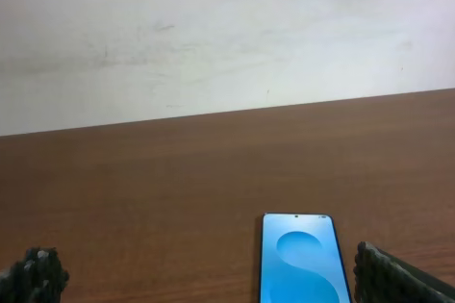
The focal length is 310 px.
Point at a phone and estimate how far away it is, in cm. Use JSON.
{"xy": [305, 300], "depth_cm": 25.6}
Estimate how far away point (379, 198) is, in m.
0.365
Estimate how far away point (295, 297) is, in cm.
26.0
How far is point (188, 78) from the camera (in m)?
0.585
